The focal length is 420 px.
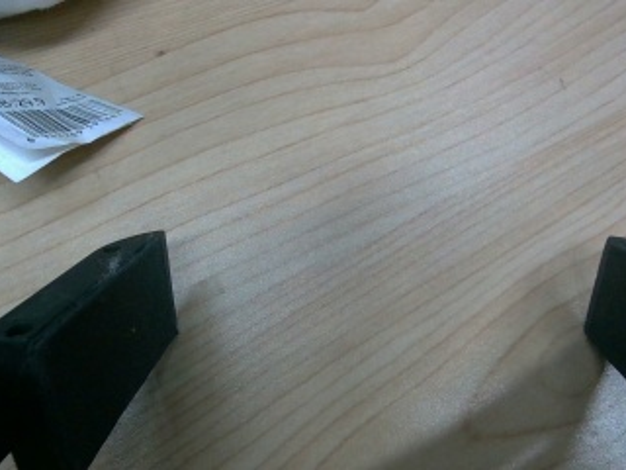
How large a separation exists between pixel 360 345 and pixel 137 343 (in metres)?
0.05

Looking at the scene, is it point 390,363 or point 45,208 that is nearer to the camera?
point 390,363

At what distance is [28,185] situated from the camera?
0.380ft

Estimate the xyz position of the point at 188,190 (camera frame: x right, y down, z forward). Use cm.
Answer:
(-3.2, -1.2, 11.3)

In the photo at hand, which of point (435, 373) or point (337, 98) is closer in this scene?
point (435, 373)

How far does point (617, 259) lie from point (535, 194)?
36 mm

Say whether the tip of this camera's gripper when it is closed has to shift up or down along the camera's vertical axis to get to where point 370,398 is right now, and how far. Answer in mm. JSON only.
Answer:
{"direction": "down", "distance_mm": 28}

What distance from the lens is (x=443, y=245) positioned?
0.10 m

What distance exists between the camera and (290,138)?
0.12 m

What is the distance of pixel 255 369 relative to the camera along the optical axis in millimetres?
94

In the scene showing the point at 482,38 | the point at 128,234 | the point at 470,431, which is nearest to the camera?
the point at 470,431

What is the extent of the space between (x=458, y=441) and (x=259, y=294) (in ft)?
0.17

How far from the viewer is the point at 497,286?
0.10 m

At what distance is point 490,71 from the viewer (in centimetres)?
12.6

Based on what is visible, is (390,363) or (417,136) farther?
(417,136)

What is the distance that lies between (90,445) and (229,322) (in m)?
0.04

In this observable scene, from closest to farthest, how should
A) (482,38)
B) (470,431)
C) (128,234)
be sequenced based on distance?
1. (470,431)
2. (128,234)
3. (482,38)

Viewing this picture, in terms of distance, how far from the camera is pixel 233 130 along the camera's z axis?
12.1 centimetres

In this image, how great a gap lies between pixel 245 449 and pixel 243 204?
0.186ft

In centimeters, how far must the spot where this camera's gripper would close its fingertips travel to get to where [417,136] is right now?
3.7

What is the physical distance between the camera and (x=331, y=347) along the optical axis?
95 millimetres

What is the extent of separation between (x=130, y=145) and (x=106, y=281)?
0.209 feet

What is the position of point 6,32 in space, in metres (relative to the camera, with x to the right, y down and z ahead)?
(-0.098, -0.065, 0.142)

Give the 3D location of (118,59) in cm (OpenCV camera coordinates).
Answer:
(-6.0, -5.4, 13.4)

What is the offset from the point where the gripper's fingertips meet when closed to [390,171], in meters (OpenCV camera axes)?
(0.003, -0.024, 0.001)

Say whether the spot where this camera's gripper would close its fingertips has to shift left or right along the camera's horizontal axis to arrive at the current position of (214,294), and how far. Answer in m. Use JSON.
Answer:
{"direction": "left", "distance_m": 0.041}

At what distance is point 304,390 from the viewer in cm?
9.1
